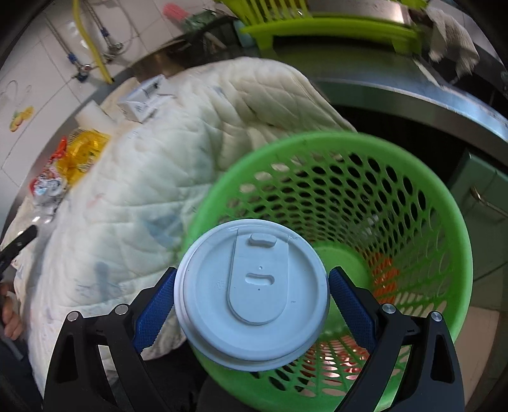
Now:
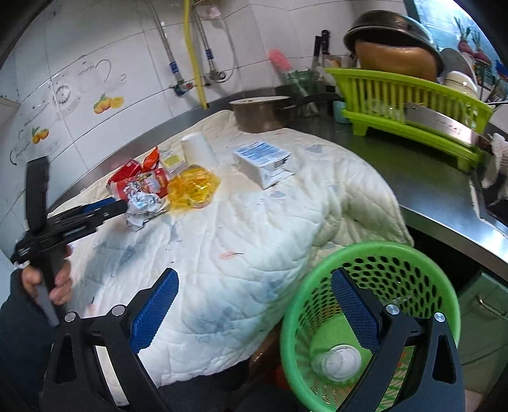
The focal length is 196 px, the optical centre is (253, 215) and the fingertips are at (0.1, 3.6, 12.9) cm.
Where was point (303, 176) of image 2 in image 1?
[181, 92]
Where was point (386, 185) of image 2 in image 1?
[290, 67]
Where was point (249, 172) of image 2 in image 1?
[131, 115]
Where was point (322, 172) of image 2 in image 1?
[202, 80]
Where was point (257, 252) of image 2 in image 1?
[117, 185]
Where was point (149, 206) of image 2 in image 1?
[52, 190]
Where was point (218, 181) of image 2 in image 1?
[107, 137]
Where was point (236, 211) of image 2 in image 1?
[112, 155]
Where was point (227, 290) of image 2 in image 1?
[91, 241]
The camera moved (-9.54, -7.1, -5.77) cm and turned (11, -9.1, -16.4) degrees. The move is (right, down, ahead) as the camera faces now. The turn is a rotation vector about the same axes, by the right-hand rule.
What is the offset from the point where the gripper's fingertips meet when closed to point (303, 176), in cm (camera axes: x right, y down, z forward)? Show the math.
Match in image 1: (181, 92)
Lens distortion: too large to triangulate
Estimated depth ≈ 30.3 cm
Right of the camera ≈ 8.1 cm
Down from the camera ≈ -6.3 cm
From the fingertips = (right, down, depth) − fingertips = (8.1, -6.3, 30.3) − (0.1, 3.6, 12.9) = (8.0, -9.9, 17.4) cm
Between the fingers? no
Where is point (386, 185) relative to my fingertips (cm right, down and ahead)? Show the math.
Match in image 1: (290, 67)
Lens distortion: too large to triangulate
Estimated depth ≈ 25.3 cm
Right of the camera ≈ 21.0 cm
Down from the camera ≈ -4.7 cm
From the fingertips = (right, down, depth) − fingertips = (21.0, -4.7, 25.3) − (0.1, 3.6, 12.9) = (20.9, -8.3, 12.4) cm
Between the fingers? no
